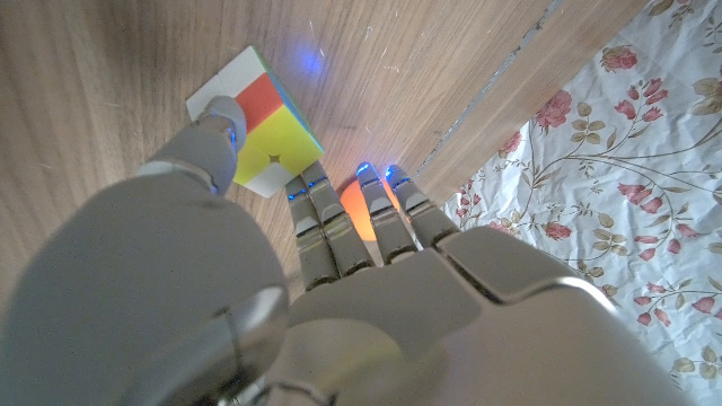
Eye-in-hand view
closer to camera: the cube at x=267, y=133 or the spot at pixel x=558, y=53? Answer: The cube at x=267, y=133
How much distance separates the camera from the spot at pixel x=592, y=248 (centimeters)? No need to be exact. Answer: 45 cm
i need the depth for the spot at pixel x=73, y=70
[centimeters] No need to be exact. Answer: 11 cm
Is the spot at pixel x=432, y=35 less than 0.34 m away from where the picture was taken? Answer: Yes
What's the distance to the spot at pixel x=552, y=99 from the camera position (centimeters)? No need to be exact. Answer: 47 cm
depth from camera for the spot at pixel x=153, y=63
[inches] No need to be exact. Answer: 5 in
